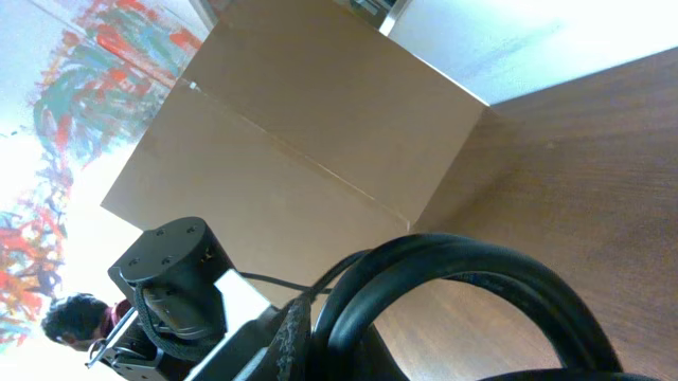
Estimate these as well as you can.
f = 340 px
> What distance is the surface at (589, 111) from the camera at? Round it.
23 inches
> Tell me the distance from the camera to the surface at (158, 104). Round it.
89 inches
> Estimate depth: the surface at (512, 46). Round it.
27 inches
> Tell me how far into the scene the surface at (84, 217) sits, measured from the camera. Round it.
89 inches
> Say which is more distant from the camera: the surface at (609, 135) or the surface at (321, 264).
The surface at (321, 264)
